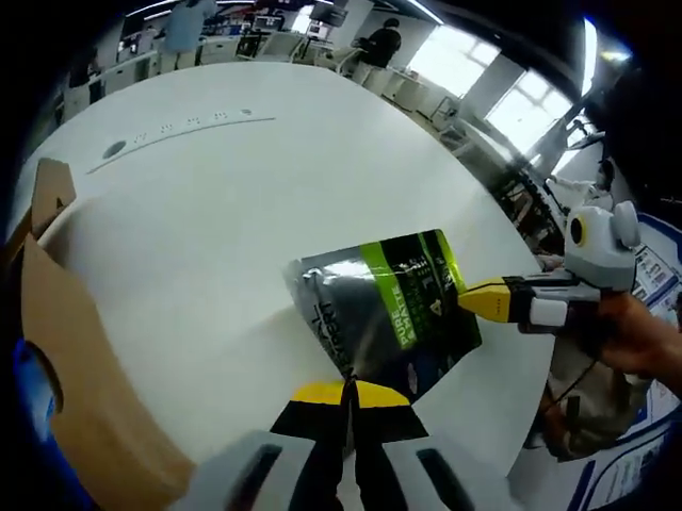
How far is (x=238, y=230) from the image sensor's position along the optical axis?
6.26 inches

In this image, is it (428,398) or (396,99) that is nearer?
(428,398)

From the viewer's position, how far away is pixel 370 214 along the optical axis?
0.226 metres

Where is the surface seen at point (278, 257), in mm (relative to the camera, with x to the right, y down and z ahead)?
(-55, -14, 163)

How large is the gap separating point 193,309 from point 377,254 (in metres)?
0.128

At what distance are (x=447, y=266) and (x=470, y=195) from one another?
303 millimetres

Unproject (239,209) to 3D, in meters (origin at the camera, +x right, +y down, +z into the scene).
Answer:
(-0.095, -0.057, 0.168)

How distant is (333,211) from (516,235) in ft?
1.482

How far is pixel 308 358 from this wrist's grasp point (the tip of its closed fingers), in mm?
28

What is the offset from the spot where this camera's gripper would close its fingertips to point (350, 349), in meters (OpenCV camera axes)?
(0.002, -0.011, -0.009)

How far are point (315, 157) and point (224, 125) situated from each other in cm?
14.6

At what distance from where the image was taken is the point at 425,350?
0.496 feet

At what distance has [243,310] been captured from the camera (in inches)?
5.28

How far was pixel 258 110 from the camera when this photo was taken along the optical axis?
0.861 ft

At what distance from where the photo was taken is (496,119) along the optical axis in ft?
8.269

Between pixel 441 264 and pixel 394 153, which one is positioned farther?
pixel 394 153

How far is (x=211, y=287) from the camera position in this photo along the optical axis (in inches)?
5.17

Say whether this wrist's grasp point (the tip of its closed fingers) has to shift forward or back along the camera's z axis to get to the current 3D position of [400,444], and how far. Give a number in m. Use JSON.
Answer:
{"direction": "back", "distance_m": 0.071}

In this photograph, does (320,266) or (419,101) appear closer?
(320,266)

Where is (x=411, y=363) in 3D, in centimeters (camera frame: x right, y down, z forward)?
(4.2, 6.0, 14.4)

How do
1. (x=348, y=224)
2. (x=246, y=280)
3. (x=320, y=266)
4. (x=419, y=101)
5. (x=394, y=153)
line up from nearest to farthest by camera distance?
(x=320, y=266)
(x=246, y=280)
(x=348, y=224)
(x=394, y=153)
(x=419, y=101)

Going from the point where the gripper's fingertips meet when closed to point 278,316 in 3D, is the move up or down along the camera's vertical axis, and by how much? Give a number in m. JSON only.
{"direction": "up", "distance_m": 0.024}

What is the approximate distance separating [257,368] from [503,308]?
175 millimetres

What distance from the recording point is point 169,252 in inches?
5.00

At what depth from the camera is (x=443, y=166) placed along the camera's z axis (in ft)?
1.322

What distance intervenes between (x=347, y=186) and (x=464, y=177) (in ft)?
1.142

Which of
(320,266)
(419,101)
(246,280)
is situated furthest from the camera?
(419,101)
